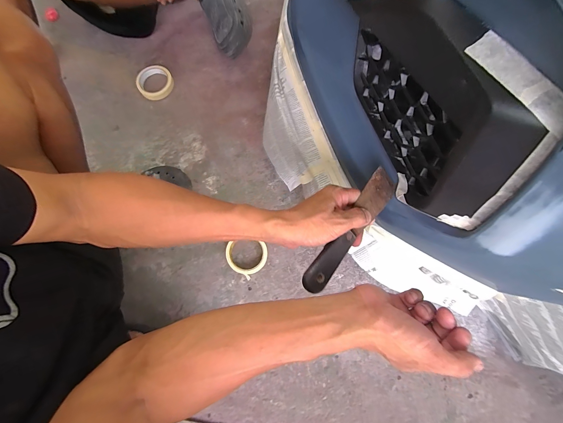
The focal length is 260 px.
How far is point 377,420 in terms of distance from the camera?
551mm

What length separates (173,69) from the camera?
0.743 metres

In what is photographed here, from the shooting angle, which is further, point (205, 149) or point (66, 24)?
point (66, 24)

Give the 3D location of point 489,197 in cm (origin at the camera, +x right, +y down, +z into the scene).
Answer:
(19.7, -1.3, 24.8)

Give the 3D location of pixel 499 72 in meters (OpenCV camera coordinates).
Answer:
(0.148, -0.095, 0.177)

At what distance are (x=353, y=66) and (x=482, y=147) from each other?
0.282 m

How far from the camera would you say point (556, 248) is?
0.736 ft

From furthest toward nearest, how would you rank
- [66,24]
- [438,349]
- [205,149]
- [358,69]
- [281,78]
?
[66,24]
[205,149]
[281,78]
[358,69]
[438,349]

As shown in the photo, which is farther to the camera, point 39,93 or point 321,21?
point 321,21

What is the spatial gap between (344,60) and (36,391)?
21.35 inches

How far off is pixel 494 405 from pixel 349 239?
559 millimetres

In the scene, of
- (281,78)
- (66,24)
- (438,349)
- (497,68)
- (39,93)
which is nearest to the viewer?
(497,68)

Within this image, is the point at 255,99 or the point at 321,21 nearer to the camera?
the point at 321,21

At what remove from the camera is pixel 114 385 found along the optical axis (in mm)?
238

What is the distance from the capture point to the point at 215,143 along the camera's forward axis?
2.271 feet

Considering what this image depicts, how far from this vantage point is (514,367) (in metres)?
0.571

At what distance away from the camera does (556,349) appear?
43.7cm

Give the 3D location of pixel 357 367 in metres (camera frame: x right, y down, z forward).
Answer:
(0.165, 0.341, 0.572)

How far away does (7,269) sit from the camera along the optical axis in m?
0.225

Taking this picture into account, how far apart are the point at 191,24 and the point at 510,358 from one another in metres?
1.190

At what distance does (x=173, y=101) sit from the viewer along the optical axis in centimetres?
72.3

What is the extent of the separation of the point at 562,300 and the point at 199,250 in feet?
1.999

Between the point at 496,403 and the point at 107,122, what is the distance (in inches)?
45.45
